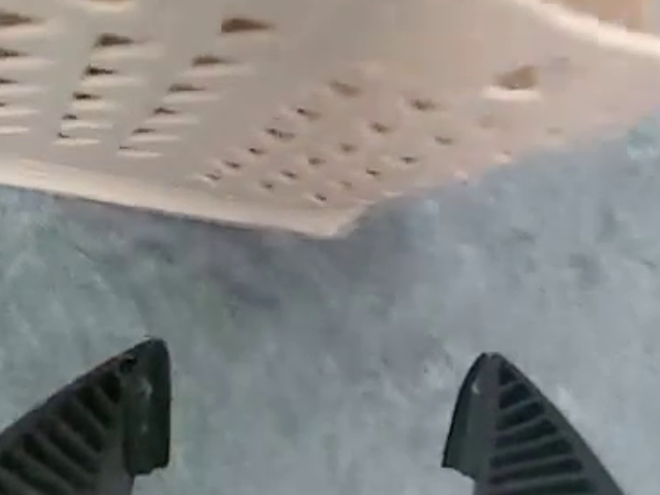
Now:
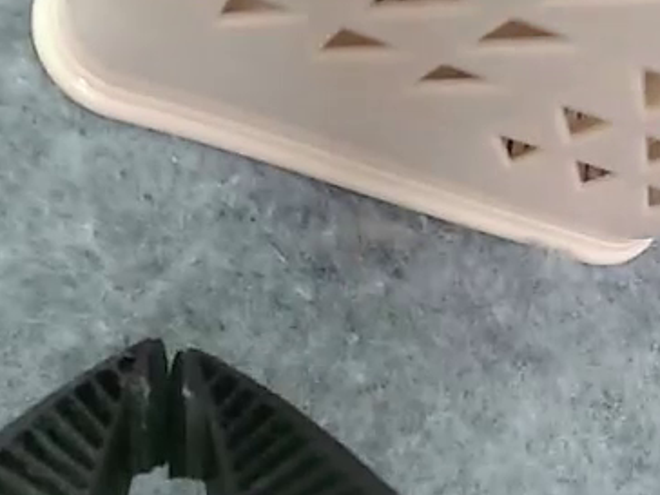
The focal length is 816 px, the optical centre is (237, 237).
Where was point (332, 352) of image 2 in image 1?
[125, 319]
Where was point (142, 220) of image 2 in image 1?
out of view
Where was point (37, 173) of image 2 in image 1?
out of view
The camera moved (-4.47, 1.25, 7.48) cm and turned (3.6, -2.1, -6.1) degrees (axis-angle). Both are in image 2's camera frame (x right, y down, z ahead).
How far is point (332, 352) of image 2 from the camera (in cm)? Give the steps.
Match in image 1: (125, 319)
Lens distortion: small
Without the rotation = (125, 319) rotated by (-3.6, 2.1, 6.1) degrees = (144, 360)
Shift in x = 144 - 332 = -188 px
Pixels from centre = 144 - 237 = -93 px
Depth = (focal length × move right - pixels from centre × move ahead) / shift = (816 × (-4.47) - (-93) × 7.48) / (-188) = (-3647.52 - (-695.64)) / (-188) = -2951.88 / (-188) = 15.7 cm
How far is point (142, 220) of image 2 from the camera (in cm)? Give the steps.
Match in image 1: out of view, so can't triangulate
Depth by eye ≈ 15.2 cm
